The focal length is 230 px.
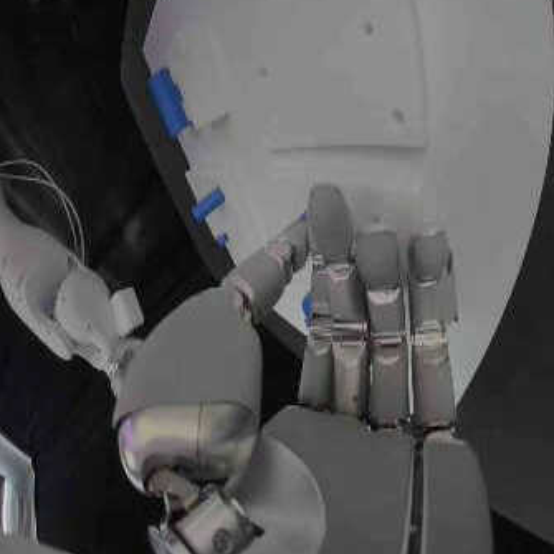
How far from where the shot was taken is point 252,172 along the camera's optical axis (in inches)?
7.76

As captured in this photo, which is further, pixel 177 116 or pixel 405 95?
pixel 177 116

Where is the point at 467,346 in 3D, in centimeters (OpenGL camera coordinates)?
(12.3, -3.7, -11.1)

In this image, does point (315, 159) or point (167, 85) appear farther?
point (167, 85)

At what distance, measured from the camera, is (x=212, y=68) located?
0.142m

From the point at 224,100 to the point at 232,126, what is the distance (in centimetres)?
2.4

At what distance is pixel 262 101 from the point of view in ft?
0.420

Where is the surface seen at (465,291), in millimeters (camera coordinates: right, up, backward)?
(102, -6, -96)

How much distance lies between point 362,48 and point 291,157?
0.083m

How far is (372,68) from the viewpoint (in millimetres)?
70

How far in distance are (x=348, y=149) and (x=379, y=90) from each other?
0.038 meters

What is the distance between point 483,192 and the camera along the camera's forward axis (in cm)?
6.7

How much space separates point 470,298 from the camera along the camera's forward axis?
9.5 cm

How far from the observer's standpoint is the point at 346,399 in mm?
91

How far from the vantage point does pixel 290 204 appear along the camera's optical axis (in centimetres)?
16.9

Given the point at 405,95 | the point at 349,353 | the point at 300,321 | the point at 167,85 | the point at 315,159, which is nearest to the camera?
the point at 405,95

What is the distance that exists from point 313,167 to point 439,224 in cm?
8.0

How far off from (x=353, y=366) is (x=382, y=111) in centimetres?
8.8

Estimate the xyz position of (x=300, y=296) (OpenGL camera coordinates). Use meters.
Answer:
(0.028, -0.019, -0.266)

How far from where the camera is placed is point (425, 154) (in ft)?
0.263

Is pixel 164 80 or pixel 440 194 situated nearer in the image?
pixel 440 194

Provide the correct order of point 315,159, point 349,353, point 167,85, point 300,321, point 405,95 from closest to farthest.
point 405,95 → point 349,353 → point 315,159 → point 167,85 → point 300,321

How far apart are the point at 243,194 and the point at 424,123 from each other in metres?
0.182
